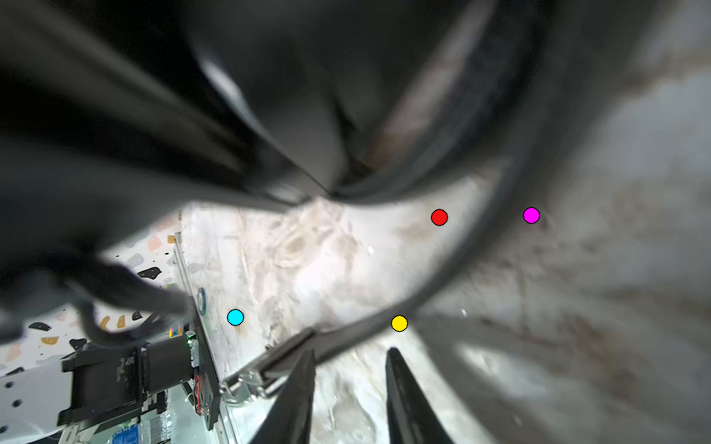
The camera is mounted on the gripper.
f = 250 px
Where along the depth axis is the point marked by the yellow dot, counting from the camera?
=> Approx. 11.0 cm.
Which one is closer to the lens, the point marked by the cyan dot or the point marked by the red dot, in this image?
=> The point marked by the red dot.
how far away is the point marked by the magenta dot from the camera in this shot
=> Approx. 7.3 cm.
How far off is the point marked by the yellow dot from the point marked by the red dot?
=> Approx. 4.8 cm.
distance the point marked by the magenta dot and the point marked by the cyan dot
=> Approx. 29.2 cm.
